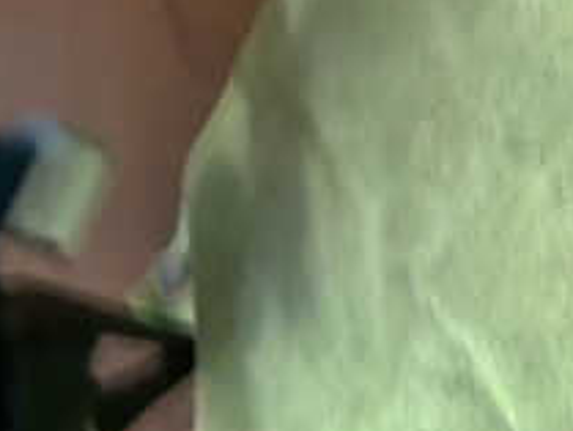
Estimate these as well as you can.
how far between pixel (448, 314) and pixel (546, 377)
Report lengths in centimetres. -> It's about 4.0 cm.
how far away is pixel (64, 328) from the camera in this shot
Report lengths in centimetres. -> It's roughly 31.4 cm from the lens.
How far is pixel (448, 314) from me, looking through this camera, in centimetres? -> Close to 25.1 cm.
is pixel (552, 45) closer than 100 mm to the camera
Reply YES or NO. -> NO
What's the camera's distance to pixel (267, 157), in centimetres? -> The camera is 34.4 cm from pixel (267, 157).
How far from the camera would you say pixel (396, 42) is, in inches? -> I'd estimate 10.7 in.
